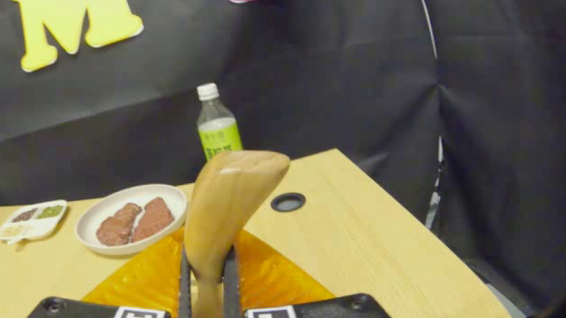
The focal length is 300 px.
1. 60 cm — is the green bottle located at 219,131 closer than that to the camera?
yes
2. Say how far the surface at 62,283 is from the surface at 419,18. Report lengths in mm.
about 960 mm
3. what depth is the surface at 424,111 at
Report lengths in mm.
about 746 mm
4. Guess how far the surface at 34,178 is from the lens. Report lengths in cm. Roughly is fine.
about 59 cm
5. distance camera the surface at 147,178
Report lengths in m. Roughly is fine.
about 0.68 m
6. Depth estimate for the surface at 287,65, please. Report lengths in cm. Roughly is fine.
about 65 cm
